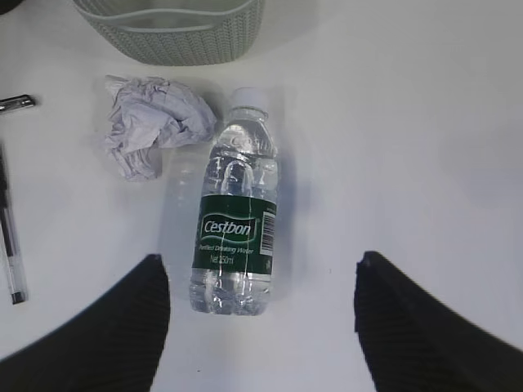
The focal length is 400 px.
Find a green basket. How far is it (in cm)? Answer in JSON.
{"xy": [172, 33], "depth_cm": 30.5}
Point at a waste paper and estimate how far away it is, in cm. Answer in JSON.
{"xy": [156, 122], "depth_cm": 31.7}
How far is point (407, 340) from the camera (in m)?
0.083
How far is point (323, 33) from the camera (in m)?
0.383
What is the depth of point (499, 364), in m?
0.065
